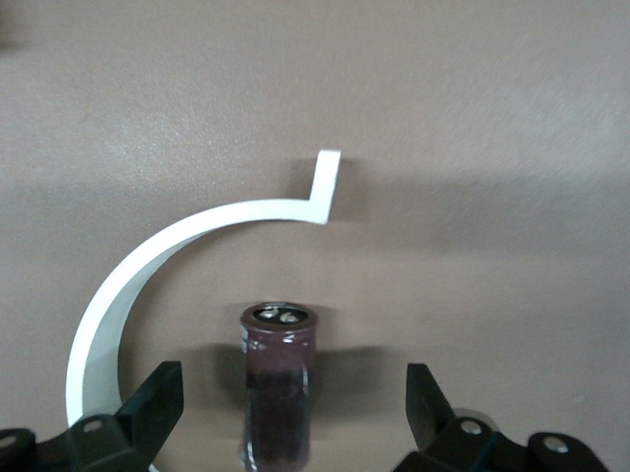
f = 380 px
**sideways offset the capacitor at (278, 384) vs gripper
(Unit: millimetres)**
Left: 4 mm.

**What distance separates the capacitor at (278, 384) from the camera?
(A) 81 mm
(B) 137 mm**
B

